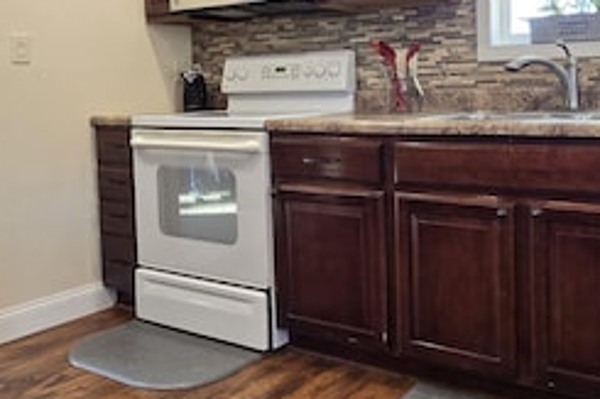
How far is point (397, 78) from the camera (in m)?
2.76
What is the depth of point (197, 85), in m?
3.34
